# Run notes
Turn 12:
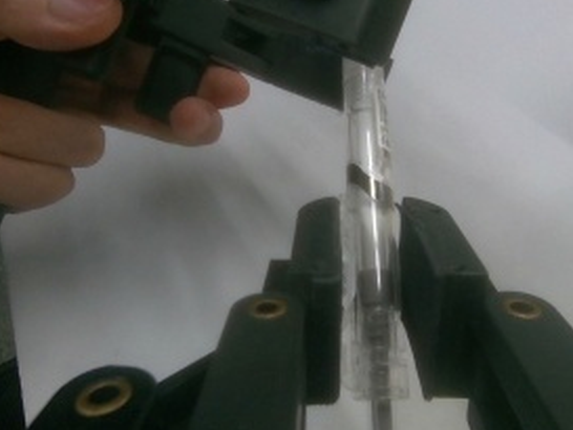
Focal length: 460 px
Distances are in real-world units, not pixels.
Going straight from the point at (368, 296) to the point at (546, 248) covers 138 mm.
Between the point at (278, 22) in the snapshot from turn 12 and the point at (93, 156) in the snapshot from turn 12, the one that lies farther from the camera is the point at (93, 156) in the snapshot from turn 12.
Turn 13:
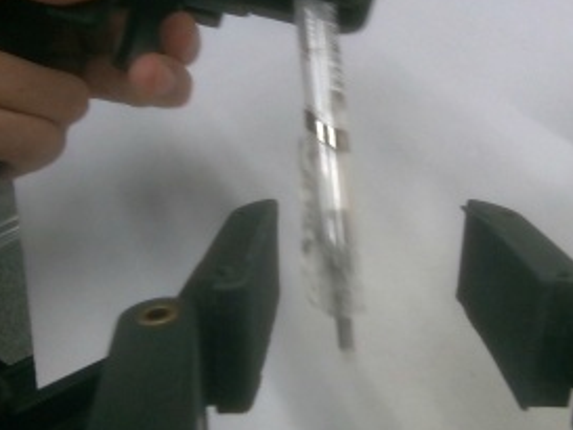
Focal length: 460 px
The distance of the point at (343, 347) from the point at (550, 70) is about 212 mm.
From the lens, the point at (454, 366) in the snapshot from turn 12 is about 73 mm away.
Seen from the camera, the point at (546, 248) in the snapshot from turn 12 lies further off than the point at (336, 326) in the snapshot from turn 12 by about 110 mm.
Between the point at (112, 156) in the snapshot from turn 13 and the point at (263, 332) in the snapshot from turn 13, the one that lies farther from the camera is the point at (112, 156) in the snapshot from turn 13.
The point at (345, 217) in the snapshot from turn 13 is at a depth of 121 mm.
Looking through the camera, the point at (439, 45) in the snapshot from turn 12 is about 286 mm away.
